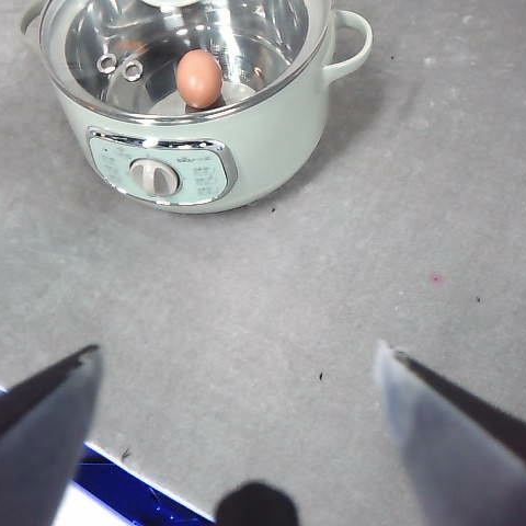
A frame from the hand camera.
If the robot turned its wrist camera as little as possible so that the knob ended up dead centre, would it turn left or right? left
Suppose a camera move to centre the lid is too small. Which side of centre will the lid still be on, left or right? left
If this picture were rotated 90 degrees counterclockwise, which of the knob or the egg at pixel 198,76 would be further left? the egg
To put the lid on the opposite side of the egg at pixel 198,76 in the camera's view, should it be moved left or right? right
